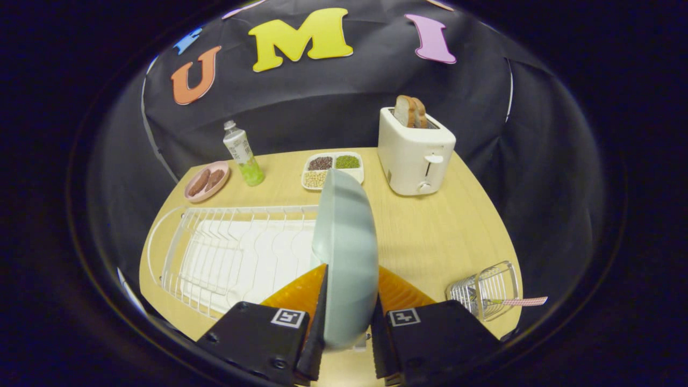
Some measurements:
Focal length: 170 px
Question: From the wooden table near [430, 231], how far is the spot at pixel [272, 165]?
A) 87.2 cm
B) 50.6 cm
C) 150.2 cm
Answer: B

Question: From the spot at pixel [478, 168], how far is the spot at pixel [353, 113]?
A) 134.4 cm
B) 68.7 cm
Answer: B

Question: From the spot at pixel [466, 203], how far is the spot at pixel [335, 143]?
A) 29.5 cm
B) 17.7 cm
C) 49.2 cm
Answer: C

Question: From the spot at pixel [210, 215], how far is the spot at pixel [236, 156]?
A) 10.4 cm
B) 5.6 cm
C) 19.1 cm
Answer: C

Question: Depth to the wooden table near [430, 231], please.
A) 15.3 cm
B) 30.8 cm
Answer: B

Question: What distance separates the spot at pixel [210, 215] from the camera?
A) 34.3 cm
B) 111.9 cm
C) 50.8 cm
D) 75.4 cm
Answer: A

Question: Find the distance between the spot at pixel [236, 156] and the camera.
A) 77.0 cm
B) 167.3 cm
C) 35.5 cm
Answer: C

